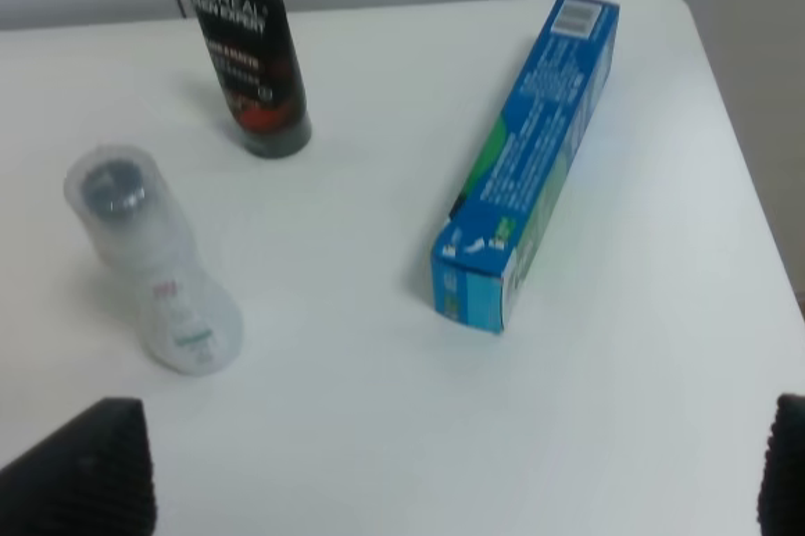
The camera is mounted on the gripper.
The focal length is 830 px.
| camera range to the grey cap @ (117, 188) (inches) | 13.5 |
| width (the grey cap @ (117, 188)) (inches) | 1.4 |
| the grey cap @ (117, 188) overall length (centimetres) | 5.2 |
